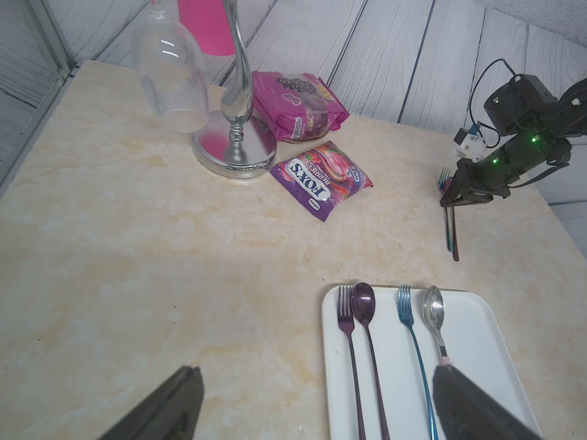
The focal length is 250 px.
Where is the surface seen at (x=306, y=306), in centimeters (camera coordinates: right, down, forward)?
(1.9, 11.2, 33.2)

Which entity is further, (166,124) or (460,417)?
(166,124)

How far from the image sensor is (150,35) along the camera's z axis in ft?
0.801

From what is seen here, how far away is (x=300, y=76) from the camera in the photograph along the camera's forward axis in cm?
49.1

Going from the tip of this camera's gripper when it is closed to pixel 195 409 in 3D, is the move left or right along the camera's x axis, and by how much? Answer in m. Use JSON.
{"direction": "left", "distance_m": 0.041}

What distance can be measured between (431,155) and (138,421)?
680 mm

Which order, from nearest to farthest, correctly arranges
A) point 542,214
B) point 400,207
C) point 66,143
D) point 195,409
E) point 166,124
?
point 195,409
point 166,124
point 66,143
point 400,207
point 542,214

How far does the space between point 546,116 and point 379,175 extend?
253 millimetres

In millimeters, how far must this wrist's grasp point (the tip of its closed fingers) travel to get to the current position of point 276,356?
226

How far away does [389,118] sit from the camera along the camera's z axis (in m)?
0.665

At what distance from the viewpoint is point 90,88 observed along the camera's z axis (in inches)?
17.44

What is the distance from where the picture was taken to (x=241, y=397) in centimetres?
26.5

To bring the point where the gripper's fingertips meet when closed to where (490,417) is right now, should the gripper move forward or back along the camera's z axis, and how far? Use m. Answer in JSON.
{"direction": "back", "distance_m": 0.034}

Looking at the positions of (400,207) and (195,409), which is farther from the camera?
(400,207)

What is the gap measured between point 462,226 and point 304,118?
37.8cm

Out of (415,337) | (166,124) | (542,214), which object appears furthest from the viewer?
(542,214)

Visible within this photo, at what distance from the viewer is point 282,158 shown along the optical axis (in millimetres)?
463

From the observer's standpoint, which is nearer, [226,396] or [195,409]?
[195,409]

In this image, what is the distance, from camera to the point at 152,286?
0.304 metres

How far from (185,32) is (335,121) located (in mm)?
307

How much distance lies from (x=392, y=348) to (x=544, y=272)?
0.424 m

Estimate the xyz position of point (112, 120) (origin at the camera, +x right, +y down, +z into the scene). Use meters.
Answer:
(-0.291, -0.150, 0.419)

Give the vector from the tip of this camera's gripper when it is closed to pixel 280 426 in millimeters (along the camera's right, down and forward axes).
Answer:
(-19, 155, 166)

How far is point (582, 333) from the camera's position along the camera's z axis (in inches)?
16.64

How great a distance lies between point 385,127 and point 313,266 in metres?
0.418

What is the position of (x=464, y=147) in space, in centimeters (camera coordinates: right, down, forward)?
(32.3, -12.7, 45.1)

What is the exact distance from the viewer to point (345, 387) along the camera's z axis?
0.291m
